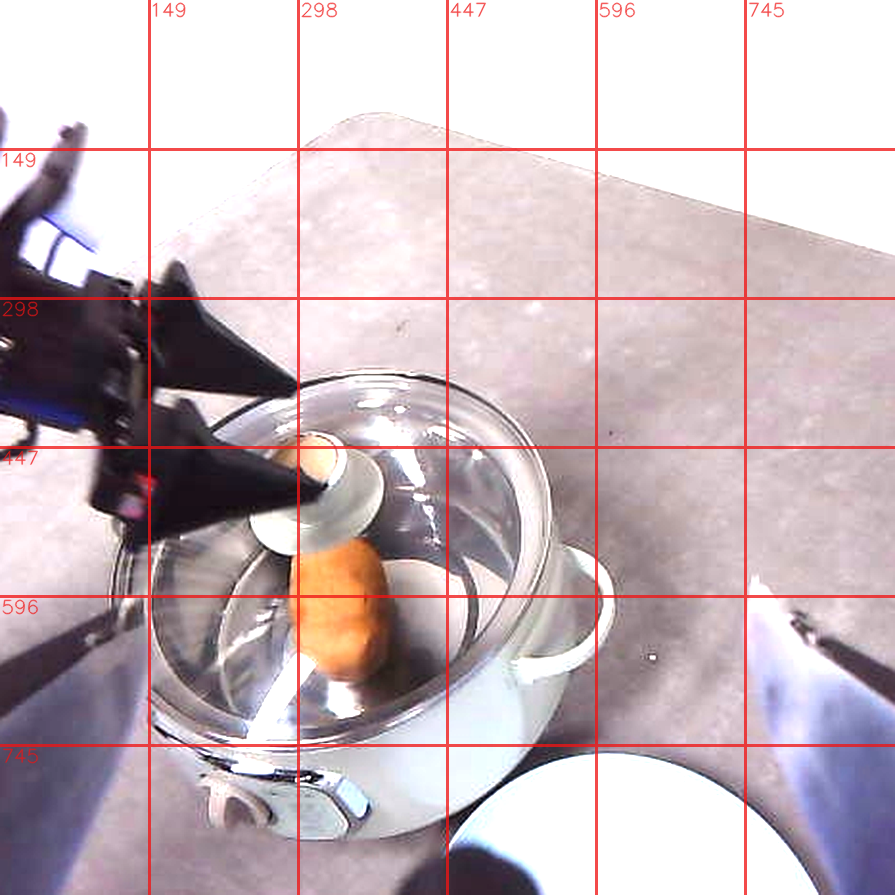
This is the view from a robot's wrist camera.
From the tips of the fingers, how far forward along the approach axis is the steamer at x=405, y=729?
Roughly 21.1 cm.
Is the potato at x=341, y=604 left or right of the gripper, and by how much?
Probably 6.1 cm to the left.
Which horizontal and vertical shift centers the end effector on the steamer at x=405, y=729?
Slide 2.3 cm to the left and 18.9 cm down.
